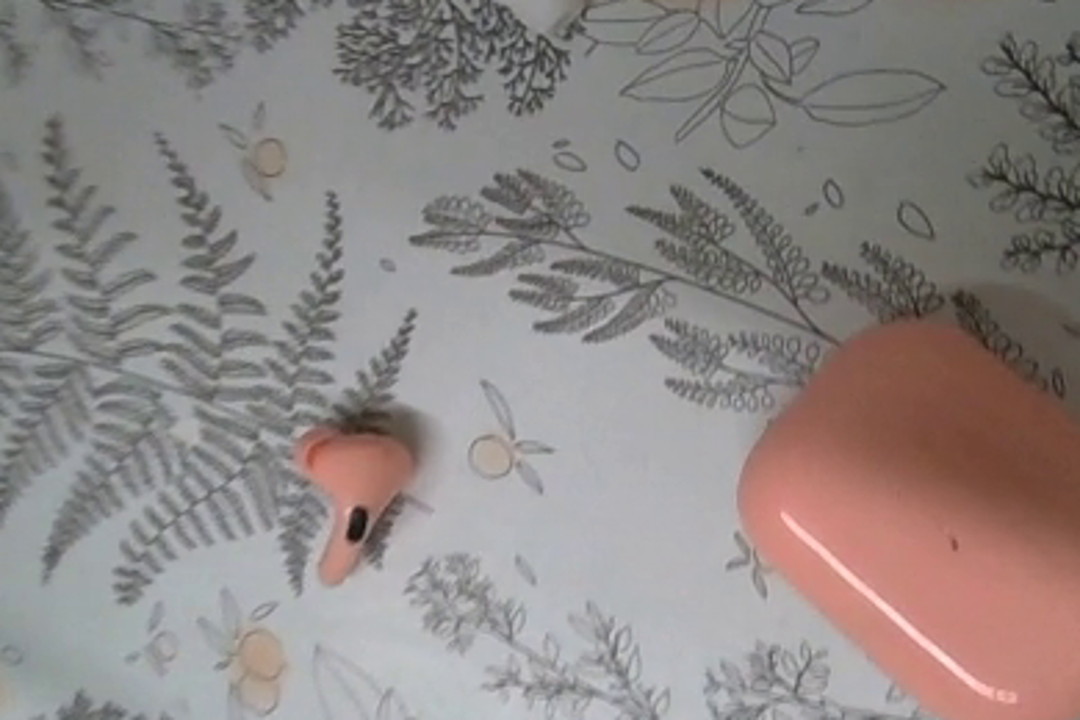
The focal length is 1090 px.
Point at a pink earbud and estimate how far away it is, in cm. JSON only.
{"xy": [361, 472], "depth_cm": 19.5}
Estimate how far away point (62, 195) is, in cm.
23.3
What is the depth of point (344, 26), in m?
0.203
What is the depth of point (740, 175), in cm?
17.7
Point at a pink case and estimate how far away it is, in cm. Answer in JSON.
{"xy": [929, 497], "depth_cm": 14.9}
